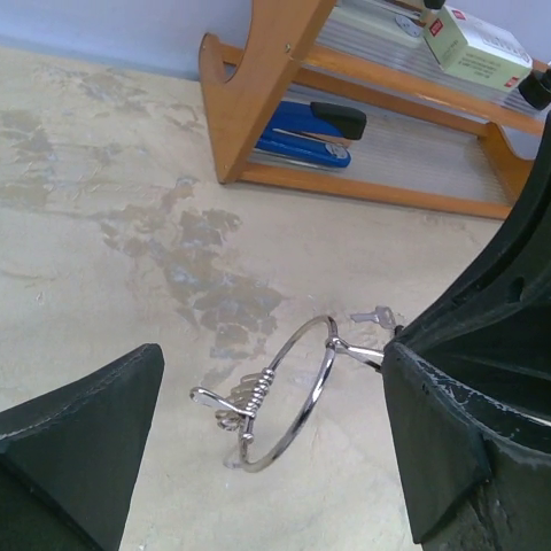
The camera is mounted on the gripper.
<question>Which is more near to the fingers, the small silver key or the blue stapler?</question>
<answer>the small silver key</answer>
